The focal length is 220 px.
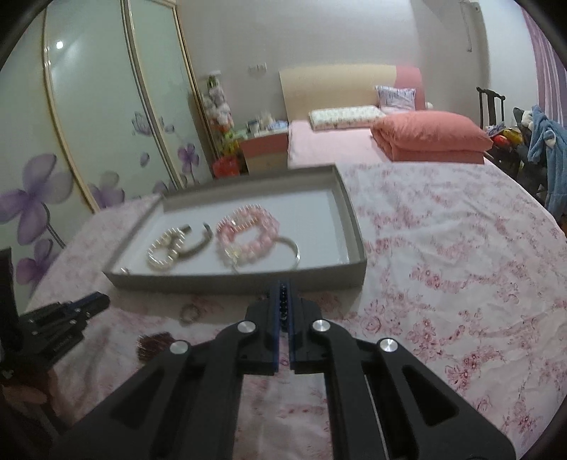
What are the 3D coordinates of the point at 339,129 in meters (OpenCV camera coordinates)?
(0.454, -0.813, 1.574)

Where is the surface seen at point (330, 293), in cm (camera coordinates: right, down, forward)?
(4.2, 5.6, 18.7)

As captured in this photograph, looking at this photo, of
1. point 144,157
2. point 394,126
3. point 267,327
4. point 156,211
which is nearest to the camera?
point 267,327

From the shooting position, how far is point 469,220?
21.3cm

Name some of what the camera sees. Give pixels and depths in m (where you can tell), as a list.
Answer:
- thin silver bangle [294, 248]
- pink bead bracelet [248, 232]
- pink floral cloth [443, 248]: 0.193 m
- white pearl bracelet [164, 252]
- dark beaded strand [282, 295]
- shallow grey cardboard tray [349, 226]: 0.233 m

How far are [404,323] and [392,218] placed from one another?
0.142 meters

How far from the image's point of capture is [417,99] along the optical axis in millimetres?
1600

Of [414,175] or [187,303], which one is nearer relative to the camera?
[187,303]

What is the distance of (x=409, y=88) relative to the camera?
1.553 meters

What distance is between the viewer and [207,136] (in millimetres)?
2088

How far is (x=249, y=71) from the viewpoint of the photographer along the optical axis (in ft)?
5.573

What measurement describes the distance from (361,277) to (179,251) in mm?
214

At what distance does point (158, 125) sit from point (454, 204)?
1720mm

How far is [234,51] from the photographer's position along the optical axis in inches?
61.20

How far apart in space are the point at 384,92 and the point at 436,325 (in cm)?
217.0

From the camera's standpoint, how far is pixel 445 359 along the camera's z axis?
4.32 inches

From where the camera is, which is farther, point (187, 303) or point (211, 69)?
point (211, 69)

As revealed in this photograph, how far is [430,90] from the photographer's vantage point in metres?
1.562
